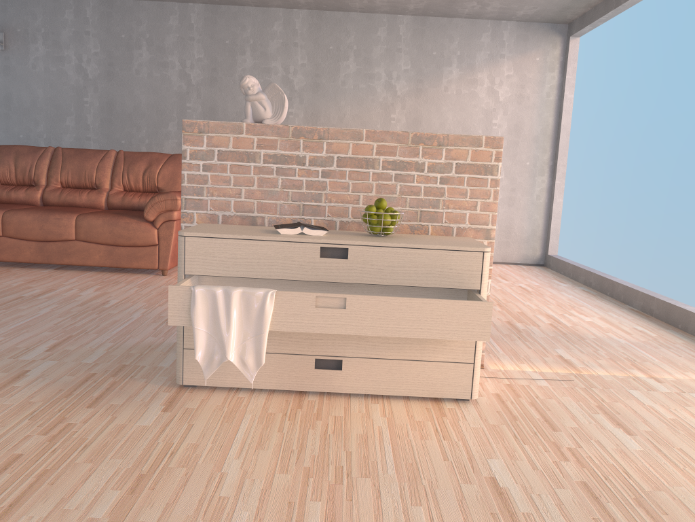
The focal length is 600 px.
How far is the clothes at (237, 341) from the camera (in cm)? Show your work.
Edges: (250, 287), (251, 386)
Actual size ≈ 34.4 cm
Size in pixels = √((251 - 250)² + (386 - 287)²) = 99 px
Distance = focal length · actual size / size in pixels = 600 · 34.4 / 99 = 208.5 cm
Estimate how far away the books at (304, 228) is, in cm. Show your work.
Edges: (274, 227), (327, 229)
Actual size ≈ 21.4 cm
Size in pixels = √((327 - 274)² + (229 - 227)²) = 53 px
Distance = focal length · actual size / size in pixels = 600 · 21.4 / 53 = 242.3 cm
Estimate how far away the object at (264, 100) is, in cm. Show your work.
Edges: (250, 75), (250, 123)
Actual size ≈ 21.3 cm
Size in pixels = 123 - 75 = 48 px
Distance = focal length · actual size / size in pixels = 600 · 21.3 / 48 = 266.2 cm
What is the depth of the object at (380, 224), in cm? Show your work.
Edges: (361, 218), (402, 220)
Actual size ≈ 16.7 cm
Size in pixels = √((402 - 361)² + (220 - 218)²) = 41 px
Distance = focal length · actual size / size in pixels = 600 · 16.7 / 41 = 244.4 cm
